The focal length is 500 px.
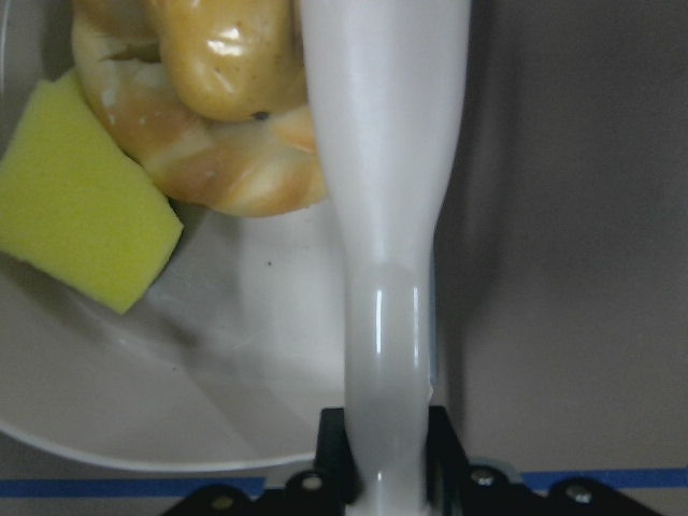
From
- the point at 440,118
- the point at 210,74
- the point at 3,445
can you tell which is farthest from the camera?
the point at 3,445

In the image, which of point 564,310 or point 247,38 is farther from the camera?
point 564,310

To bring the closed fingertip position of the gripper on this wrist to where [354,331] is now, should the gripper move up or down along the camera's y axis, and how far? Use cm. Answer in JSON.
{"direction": "up", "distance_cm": 4.0}

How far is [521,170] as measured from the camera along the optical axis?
19.4cm

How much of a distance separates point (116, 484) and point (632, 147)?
0.270m

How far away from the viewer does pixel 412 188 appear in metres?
0.117

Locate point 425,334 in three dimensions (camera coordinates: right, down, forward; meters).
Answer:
(0.019, 0.020, 0.126)

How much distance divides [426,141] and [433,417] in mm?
81

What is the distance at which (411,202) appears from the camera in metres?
0.118

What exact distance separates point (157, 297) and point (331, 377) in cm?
8.2

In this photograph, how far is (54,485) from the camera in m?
0.238

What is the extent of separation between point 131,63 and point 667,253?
0.210 metres

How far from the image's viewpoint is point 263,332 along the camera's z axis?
213 millimetres

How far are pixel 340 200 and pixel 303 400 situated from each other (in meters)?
0.117

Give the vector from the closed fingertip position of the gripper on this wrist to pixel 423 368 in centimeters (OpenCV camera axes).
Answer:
(0.8, -3.1, -3.4)

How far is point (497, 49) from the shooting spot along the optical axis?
0.606 ft

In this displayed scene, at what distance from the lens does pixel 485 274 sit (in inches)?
8.02

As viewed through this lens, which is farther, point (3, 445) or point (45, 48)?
point (3, 445)

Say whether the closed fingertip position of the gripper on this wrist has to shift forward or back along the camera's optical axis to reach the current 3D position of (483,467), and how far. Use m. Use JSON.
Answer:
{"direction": "back", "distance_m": 0.043}

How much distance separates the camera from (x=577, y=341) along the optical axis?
0.208m

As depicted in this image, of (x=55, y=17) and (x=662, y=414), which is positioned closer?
(x=55, y=17)

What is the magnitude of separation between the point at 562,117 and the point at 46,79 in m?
0.200

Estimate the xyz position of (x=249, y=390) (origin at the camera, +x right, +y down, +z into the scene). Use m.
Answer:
(-0.044, 0.059, 0.217)

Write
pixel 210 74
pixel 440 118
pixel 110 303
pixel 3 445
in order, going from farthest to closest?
1. pixel 3 445
2. pixel 110 303
3. pixel 210 74
4. pixel 440 118

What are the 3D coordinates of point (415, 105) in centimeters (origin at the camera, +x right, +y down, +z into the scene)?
(1.5, -3.4, 11.4)

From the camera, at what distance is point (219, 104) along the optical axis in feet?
0.479

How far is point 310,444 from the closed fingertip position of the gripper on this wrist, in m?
0.048
